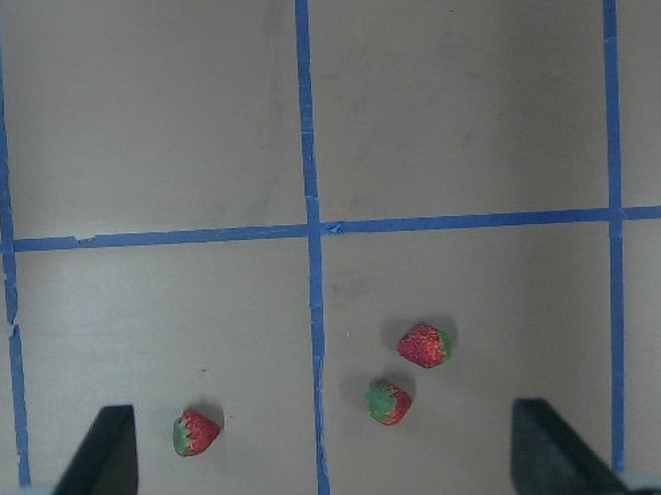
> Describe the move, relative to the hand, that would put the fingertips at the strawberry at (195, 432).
Looks like 0.075 m left, 0.157 m down and 0.300 m forward.
